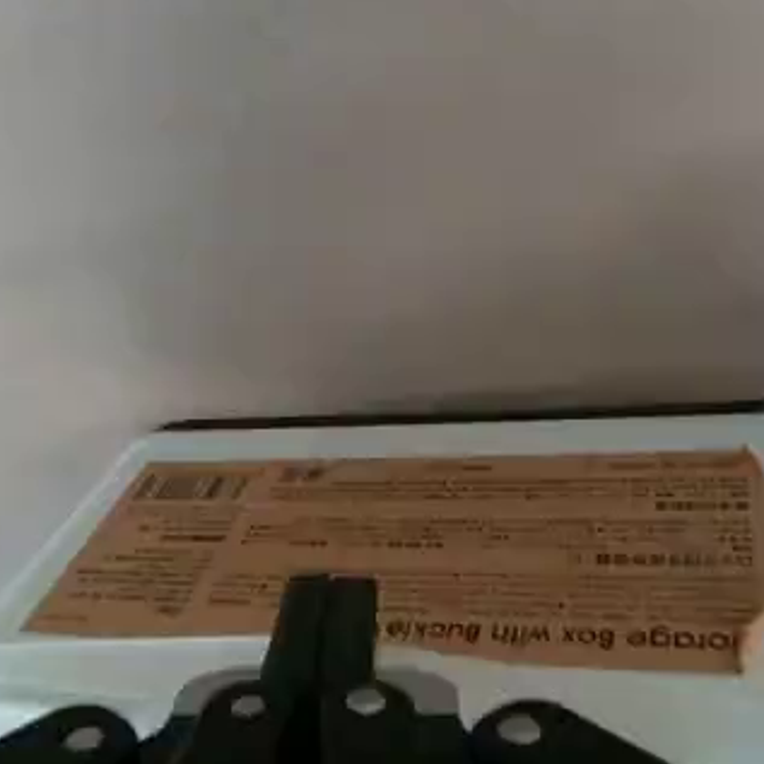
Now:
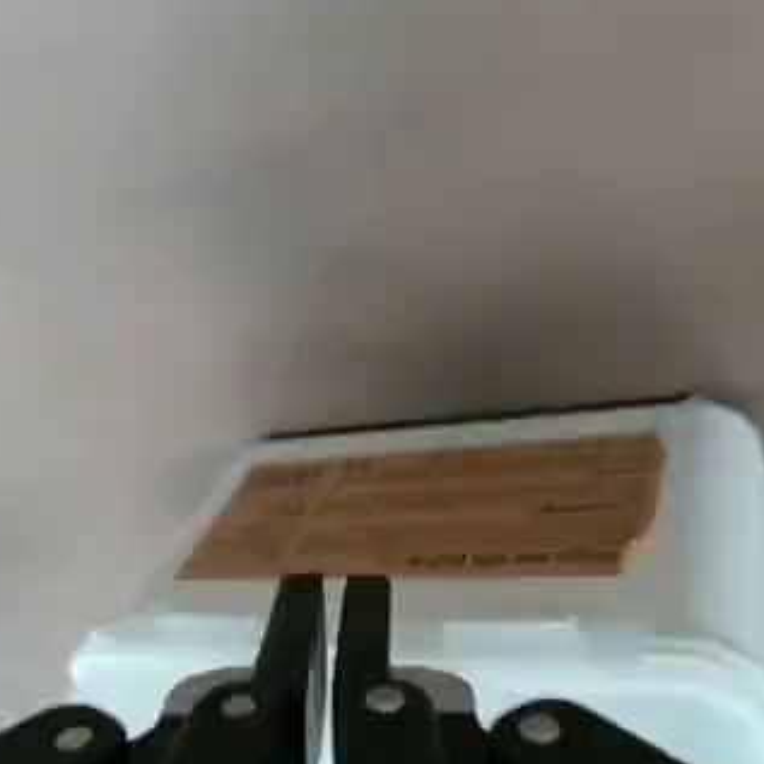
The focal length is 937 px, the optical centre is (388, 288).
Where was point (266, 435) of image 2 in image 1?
[166, 423]
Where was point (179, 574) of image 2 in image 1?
[27, 625]
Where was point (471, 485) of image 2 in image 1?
[473, 514]
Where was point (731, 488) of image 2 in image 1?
out of view
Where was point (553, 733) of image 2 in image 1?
on the gripper
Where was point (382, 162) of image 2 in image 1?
[386, 28]
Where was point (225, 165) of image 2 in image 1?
[147, 19]
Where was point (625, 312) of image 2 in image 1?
[712, 279]
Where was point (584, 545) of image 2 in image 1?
[671, 623]
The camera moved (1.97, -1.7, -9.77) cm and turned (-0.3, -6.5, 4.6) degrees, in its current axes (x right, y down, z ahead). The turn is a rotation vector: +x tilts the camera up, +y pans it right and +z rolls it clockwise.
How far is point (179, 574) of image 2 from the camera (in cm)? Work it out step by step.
Same point in image 1: (27, 625)
Lens distortion: small
Without the rotation = (27, 625) rotated by (0.3, 6.5, -4.6) degrees = (171, 631)
Shift in y = 631 - 574 = 57 px
Pixels from centre = 631 - 288 = 343 px
Depth = (focal length · move down - pixels from centre · move ahead) / shift = (937 · (-1.7) - 343 · (-9.77)) / 57 = (-1592.9 - (-3351.11)) / 57 = 1758.21 / 57 = 30.8 cm
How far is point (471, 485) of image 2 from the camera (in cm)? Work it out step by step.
Same point in image 1: (473, 514)
Lens distortion: small
Without the rotation = (473, 514) rotated by (0.3, 6.5, -4.6) degrees = (600, 501)
Shift in x = 600 - 471 = 129 px
Pixels from centre = 600 - 388 = 212 px
Depth = (focal length · move right - pixels from centre · move ahead) / shift = (937 · 1.97 - 212 · (-9.77)) / 129 = (1845.89 - (-2071.24)) / 129 = 3917.13 / 129 = 30.4 cm
